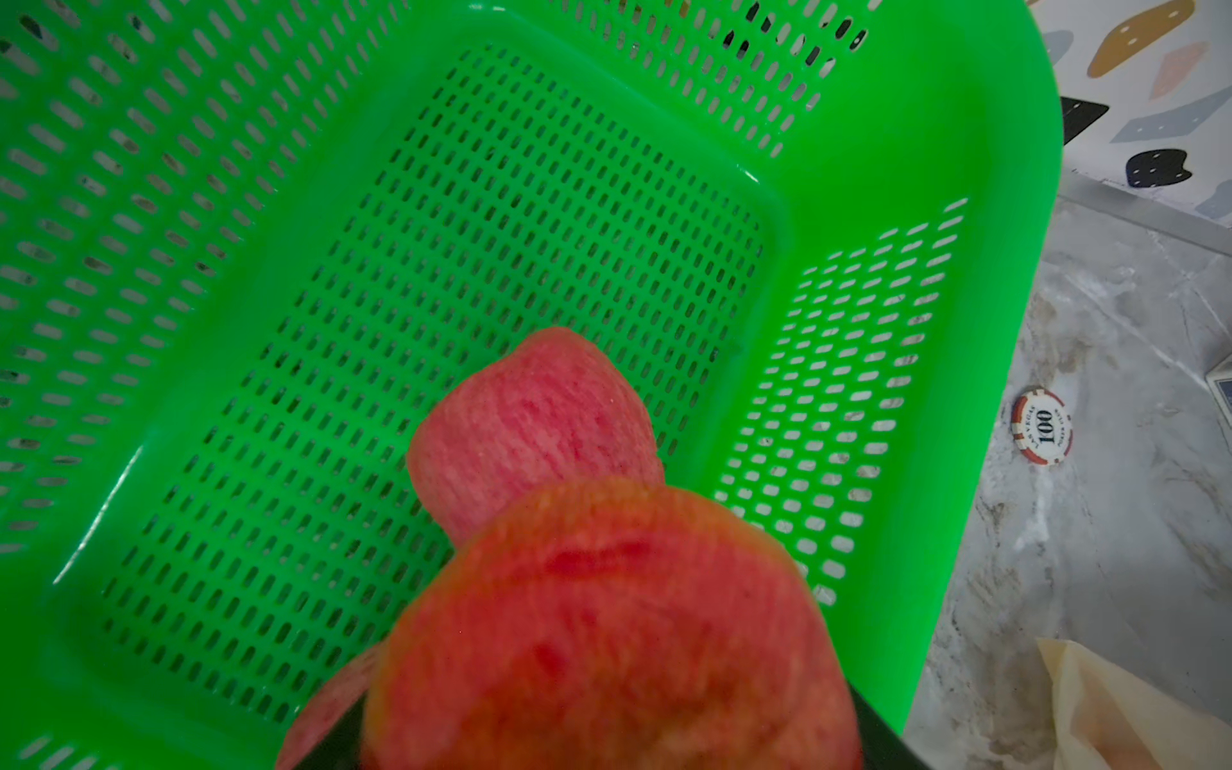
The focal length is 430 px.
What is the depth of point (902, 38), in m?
0.148
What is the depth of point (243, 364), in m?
0.165
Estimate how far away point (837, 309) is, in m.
0.173
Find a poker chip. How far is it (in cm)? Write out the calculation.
Location: (1043, 427)
Edge pixels: (1041, 387), (1041, 465)
Size in the image = 465 − 387 = 78 px
Physical size ≈ 4.2 cm
Distance = focal length × physical size / size in the image = 430 × 4.2 / 78 = 23.2 cm
